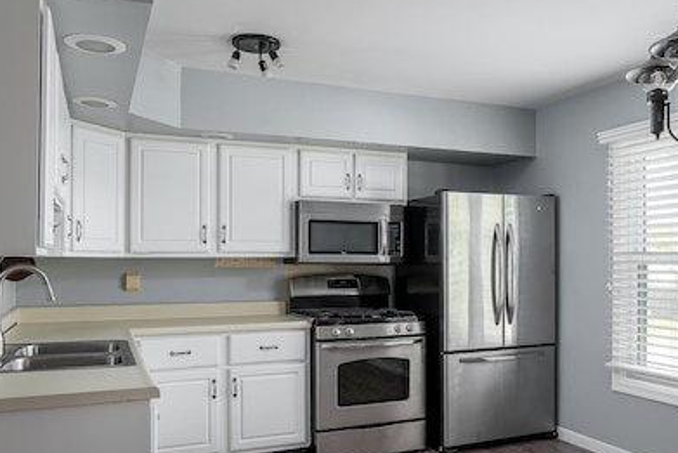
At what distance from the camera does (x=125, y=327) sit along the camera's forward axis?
157 inches

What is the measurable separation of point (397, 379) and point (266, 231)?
1.30 m

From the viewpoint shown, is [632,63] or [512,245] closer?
[632,63]

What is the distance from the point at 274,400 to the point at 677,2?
3.08 m

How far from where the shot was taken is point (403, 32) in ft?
10.7

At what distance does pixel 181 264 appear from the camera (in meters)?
4.49

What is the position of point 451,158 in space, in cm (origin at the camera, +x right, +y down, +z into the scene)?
(87, -52, 498)

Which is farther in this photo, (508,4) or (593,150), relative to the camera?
(593,150)

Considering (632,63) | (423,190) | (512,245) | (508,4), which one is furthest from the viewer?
(423,190)

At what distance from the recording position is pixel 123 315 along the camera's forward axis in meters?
4.31

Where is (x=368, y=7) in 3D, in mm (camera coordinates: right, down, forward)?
(140, -981, 2987)

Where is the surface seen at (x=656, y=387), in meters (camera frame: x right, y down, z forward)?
(1.86, 0.94, 3.58)

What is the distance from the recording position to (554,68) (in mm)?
3794

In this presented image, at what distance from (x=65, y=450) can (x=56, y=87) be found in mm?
1234

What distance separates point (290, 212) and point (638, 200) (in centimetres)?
223

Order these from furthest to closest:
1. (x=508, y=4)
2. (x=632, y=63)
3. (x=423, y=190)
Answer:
(x=423, y=190)
(x=632, y=63)
(x=508, y=4)

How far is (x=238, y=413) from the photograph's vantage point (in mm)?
3983

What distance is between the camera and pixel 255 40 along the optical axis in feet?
11.2

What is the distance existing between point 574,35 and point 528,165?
1736 mm

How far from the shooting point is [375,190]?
15.1 ft

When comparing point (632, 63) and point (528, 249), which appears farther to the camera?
point (528, 249)

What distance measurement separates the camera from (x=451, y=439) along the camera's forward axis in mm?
4145

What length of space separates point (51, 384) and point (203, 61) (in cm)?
231
